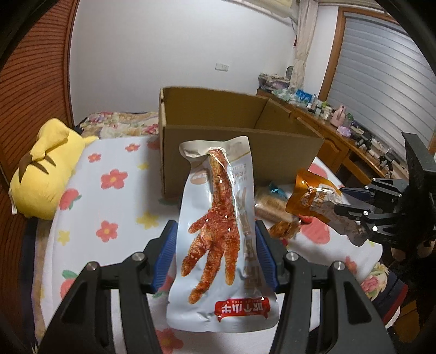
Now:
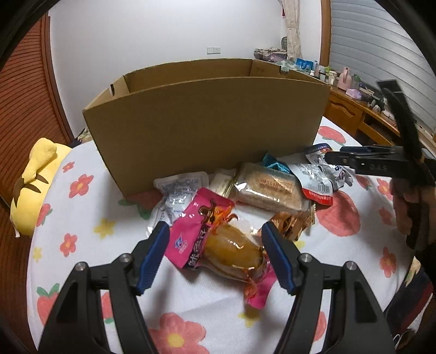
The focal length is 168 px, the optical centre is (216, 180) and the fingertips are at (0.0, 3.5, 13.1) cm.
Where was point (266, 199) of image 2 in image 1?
[270, 213]
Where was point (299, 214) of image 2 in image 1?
[290, 224]
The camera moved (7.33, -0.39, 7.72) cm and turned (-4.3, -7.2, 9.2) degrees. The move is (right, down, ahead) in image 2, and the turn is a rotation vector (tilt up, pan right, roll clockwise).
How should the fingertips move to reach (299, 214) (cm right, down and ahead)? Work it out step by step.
In image 1: (290, 224)
Lens distortion: too large to triangulate
Depth by eye ≈ 15.4 cm
Right of the camera ≈ 8.4 cm
Down from the camera ≈ 3.4 cm
From the fingertips = (right, down, depth) − fingertips = (8.4, 3.4, 15.4) − (0.0, 3.5, 13.1) = (8.4, -0.1, 2.3) cm
Would the fingertips close on that exact spot? no
